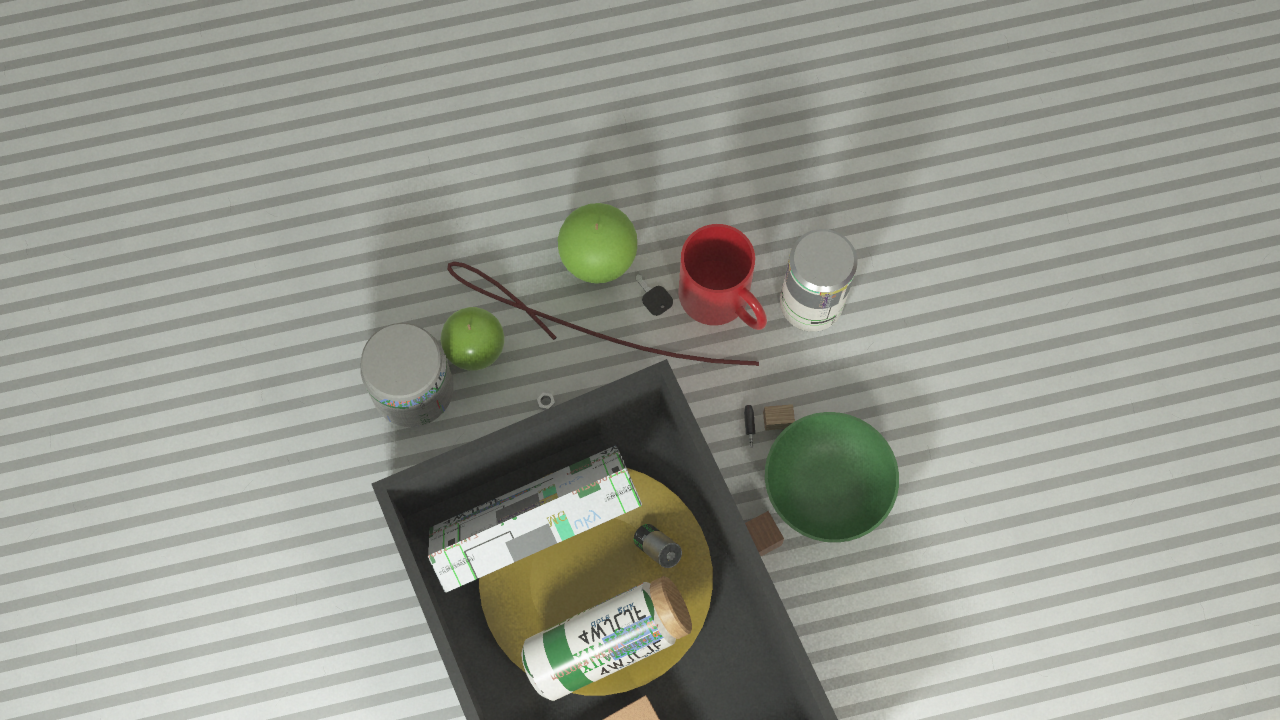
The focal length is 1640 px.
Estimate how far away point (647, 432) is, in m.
1.650
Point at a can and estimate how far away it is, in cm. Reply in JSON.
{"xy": [817, 280], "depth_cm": 157.5}
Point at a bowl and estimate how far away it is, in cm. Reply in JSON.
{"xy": [831, 477], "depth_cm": 163.5}
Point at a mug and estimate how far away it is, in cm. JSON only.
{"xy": [719, 269], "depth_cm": 170.6}
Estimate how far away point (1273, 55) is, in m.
1.791
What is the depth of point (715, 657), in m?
1.578
